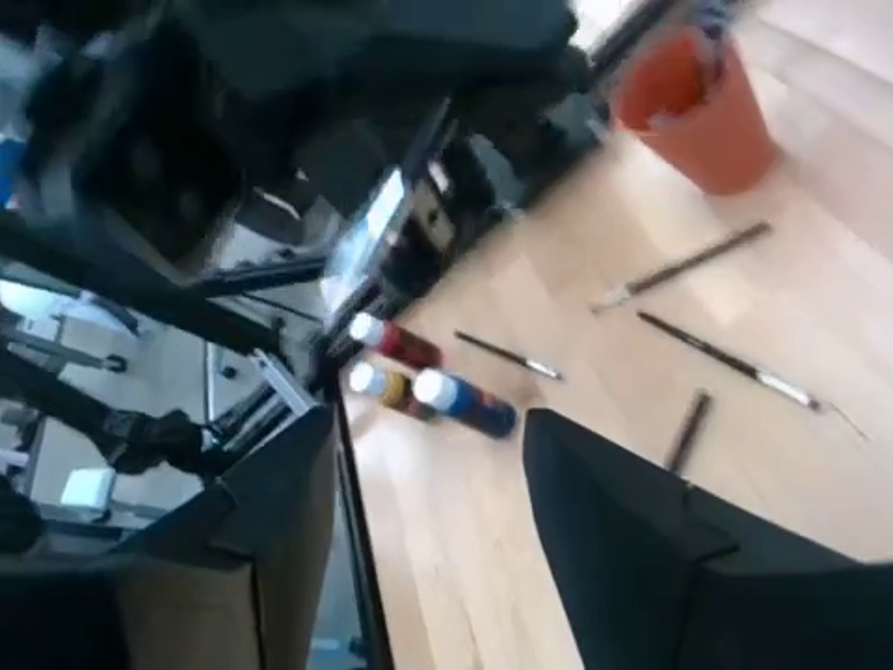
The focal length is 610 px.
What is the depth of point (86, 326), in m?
4.179
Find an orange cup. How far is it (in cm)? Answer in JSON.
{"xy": [711, 138], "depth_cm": 39.6}
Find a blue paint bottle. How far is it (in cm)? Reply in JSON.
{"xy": [443, 389], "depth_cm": 47.3}
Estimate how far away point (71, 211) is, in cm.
15.7
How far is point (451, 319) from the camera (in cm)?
63.7
